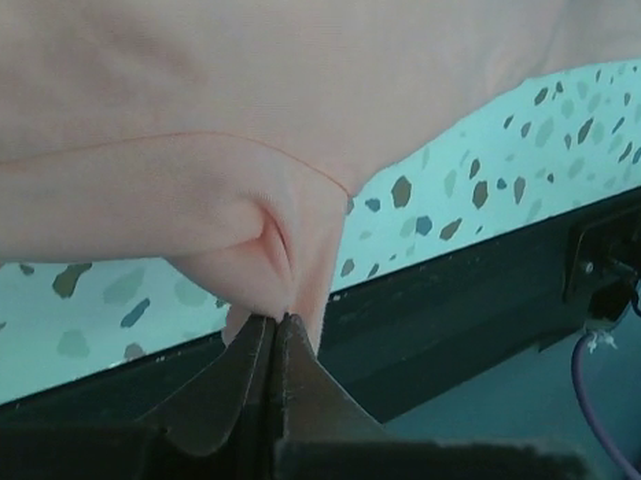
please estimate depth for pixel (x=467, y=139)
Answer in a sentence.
I'd say 31.6 cm.
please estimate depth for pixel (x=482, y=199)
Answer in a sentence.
I'd say 34.6 cm.
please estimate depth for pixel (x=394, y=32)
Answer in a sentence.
I'd say 25.6 cm.
